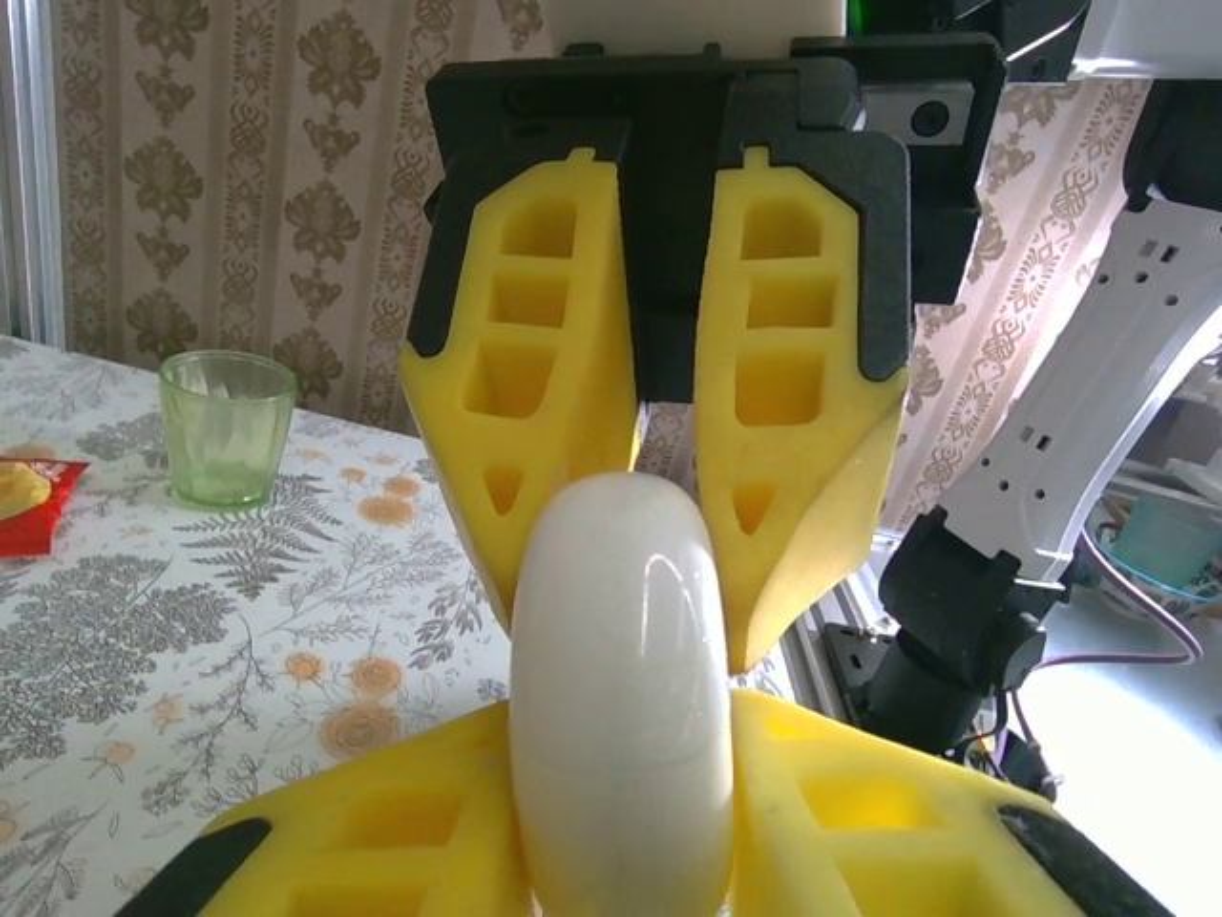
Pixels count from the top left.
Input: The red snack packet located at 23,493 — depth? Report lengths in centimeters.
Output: 43.9 centimeters
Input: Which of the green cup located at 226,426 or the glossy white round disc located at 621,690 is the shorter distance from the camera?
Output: The glossy white round disc
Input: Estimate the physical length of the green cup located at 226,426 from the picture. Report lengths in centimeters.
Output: 11.4 centimeters
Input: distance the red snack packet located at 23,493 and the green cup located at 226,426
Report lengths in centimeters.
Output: 11.7 centimeters
